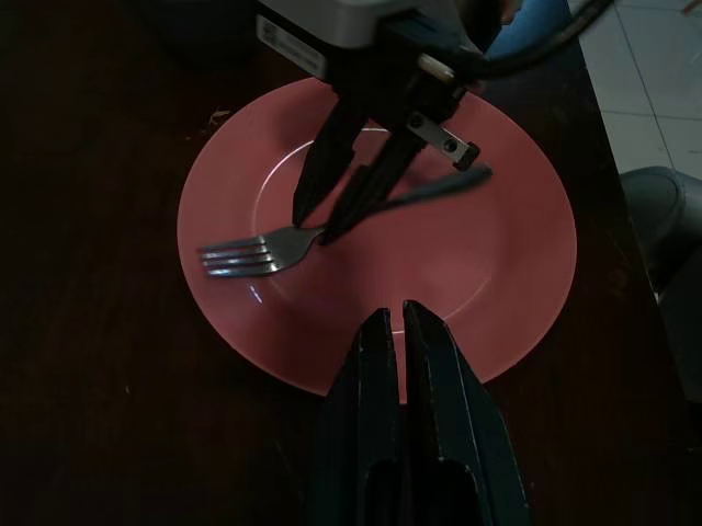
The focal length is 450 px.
How far is the pink plate near [517, 274] from where the picture was taken? No need to be exact.
Answer: Approx. 0.24 m
What is the distance between the pink plate near [517, 274] and the point at [15, 264], measured point to point? No need to be exact.
Answer: Approx. 0.26 m
How far is the point at [304, 254] located from the point at [512, 202]? No need to be exact.
Answer: Approx. 0.12 m
Next: the point at [304, 254] or the point at [155, 481], which is closer to the camera?
Answer: The point at [155, 481]
How far does the point at [15, 264] lie from the point of view of this shot? No need to be exact.
Answer: Approx. 0.23 m
Distance of the point at [634, 400] from the lens? No need to be exact.
Answer: Approx. 0.22 m
